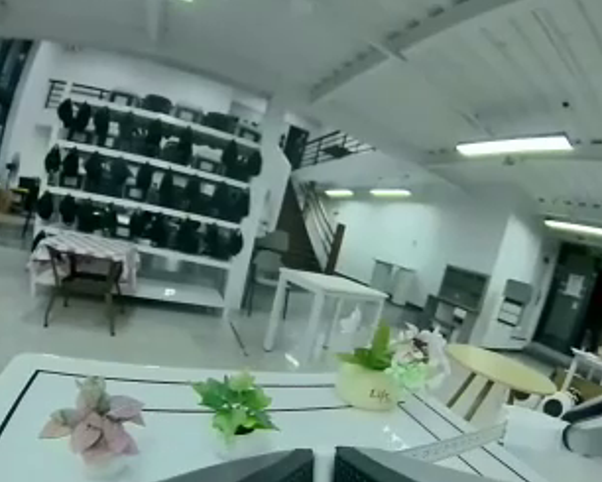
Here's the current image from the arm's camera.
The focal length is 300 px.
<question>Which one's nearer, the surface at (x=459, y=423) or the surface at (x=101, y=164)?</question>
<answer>surface at (x=459, y=423)</answer>
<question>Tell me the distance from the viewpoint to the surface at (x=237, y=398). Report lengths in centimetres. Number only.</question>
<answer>31</answer>
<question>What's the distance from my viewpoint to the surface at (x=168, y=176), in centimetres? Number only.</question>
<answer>273</answer>
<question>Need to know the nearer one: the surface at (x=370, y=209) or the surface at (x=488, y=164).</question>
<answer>surface at (x=488, y=164)</answer>
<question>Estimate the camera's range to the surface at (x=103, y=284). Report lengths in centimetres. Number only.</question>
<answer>230</answer>
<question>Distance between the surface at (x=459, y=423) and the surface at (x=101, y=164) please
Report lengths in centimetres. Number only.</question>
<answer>314</answer>
